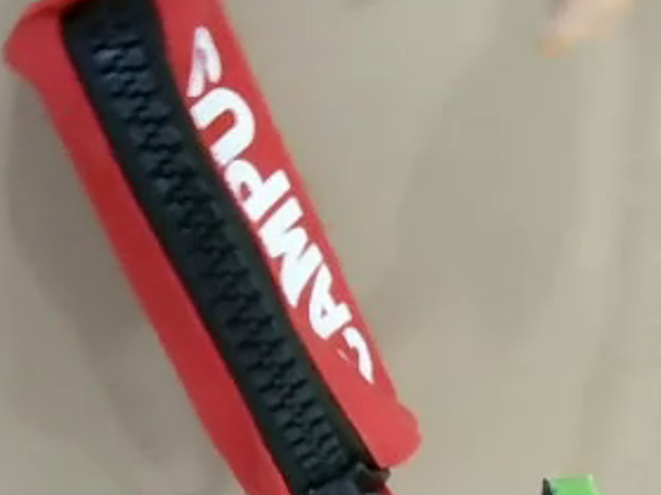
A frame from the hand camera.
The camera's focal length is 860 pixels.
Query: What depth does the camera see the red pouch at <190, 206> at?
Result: 23 cm
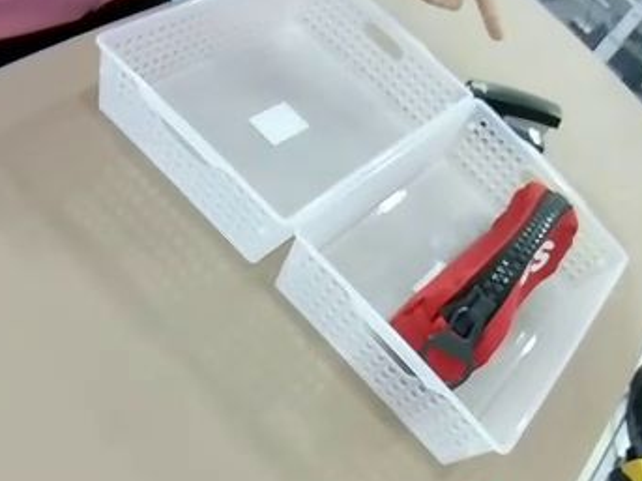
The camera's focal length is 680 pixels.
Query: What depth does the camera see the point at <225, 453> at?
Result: 43 cm
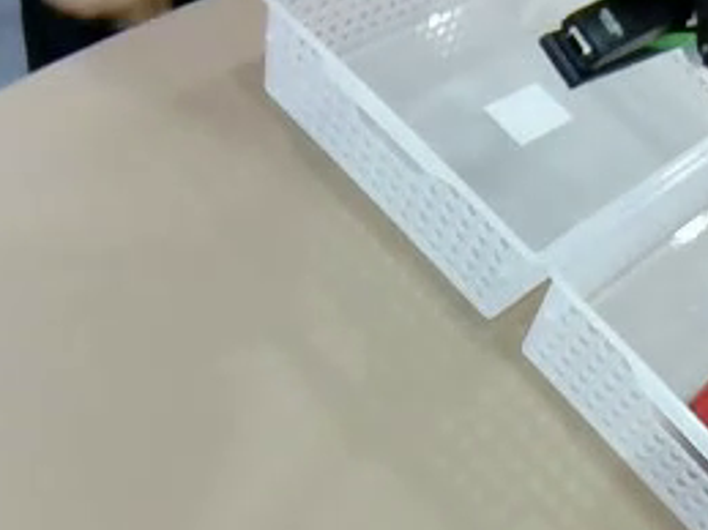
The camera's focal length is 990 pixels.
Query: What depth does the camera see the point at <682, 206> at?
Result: 56 cm
